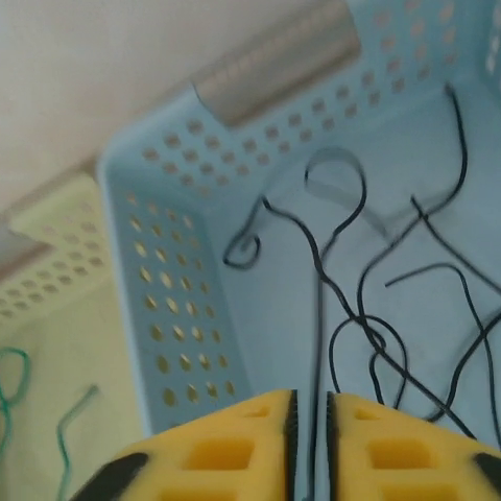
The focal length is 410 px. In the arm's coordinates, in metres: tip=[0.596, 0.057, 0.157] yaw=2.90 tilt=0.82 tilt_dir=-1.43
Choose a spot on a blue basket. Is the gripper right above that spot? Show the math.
Blue basket: pixel (175, 271)
Spot straight below the gripper: (407, 391)
Gap right in the image ≈ -0.112 m
Gap up in the image ≈ 0.061 m
Image right, in the arm's axes = (cos(yaw), sin(yaw)) = (cos(2.90), sin(2.90)) = (-0.971, 0.239)
Image up, in the arm's axes = (-sin(yaw), cos(yaw)) = (-0.239, -0.971)
Move = gap right × image right + gap up × image up = -0.112 × (-0.971, 0.239) + 0.061 × (-0.239, -0.971) = (0.094, -0.086) m
Target = tip + move = (0.596, 0.057) + (0.094, -0.086) = (0.690, -0.029) m
Distance to move = √(0.094² + (-0.086)²) = 0.127 m
Lined up (within 0.02 m)? 0.127 ≥ 0.02, so no
